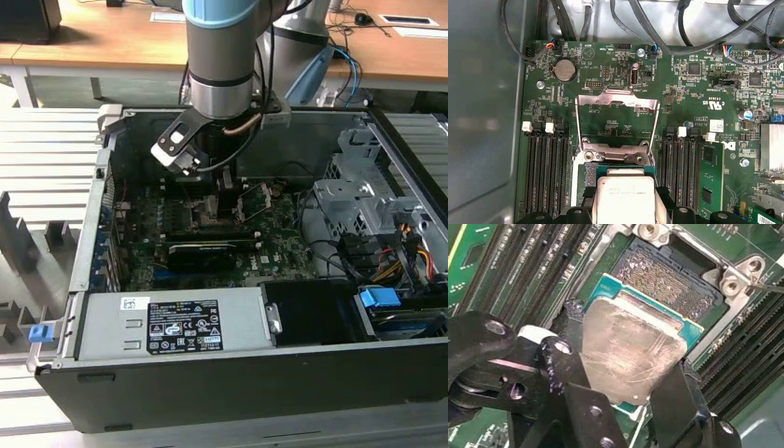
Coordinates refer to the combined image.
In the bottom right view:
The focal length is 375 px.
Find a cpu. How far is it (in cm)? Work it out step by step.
Pixel: (629, 347)
Opposite edges: (582, 320), (667, 371)
Span in pixels = sqrt((667 - 582)^2 + (371 - 320)^2) = 99 px
Real span ≈ 4.0 cm
Distance from the camera = focal length * real span / span in pixels = 375 * 4.0 / 99 = 15.2 cm
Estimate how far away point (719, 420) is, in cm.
12.3
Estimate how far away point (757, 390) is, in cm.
20.7
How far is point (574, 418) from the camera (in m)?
0.080
